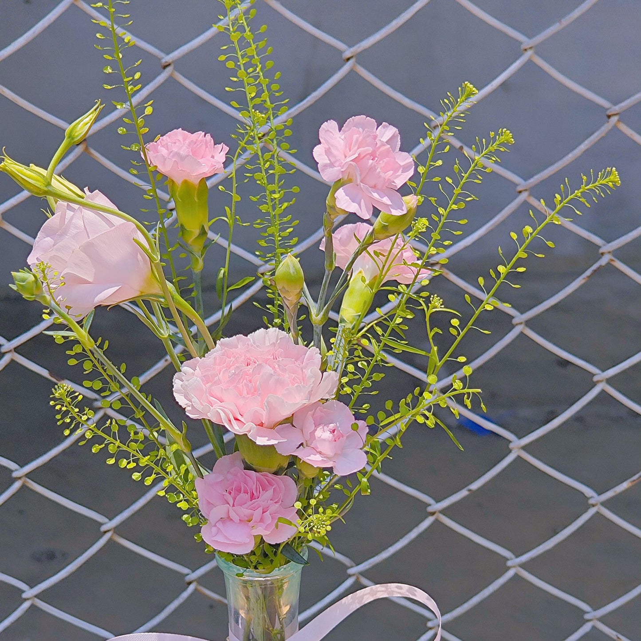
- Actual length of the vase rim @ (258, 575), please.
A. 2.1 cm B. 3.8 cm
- B. 3.8 cm
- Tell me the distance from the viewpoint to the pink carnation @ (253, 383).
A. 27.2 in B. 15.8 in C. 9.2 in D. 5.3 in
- B. 15.8 in
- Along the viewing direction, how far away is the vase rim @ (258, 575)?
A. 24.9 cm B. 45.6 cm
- B. 45.6 cm
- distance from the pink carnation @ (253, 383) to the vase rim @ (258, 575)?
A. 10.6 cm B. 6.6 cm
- A. 10.6 cm
